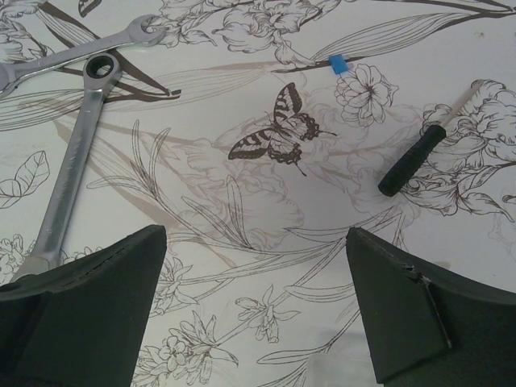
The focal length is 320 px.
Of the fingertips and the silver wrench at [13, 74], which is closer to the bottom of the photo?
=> the fingertips
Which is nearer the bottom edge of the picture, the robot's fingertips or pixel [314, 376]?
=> pixel [314, 376]
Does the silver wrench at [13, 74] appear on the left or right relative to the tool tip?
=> left
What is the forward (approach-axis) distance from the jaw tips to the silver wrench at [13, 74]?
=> 0.195 meters
